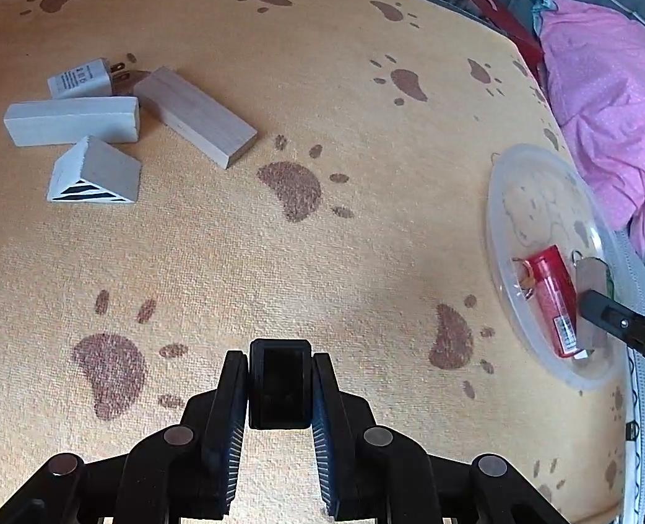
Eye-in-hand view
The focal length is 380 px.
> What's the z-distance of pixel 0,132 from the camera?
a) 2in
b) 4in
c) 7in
c)
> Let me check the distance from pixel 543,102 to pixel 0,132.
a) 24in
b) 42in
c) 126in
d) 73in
a)
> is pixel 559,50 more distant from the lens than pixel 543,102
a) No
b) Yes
b)
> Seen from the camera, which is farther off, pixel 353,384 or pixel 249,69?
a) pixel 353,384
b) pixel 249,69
b)
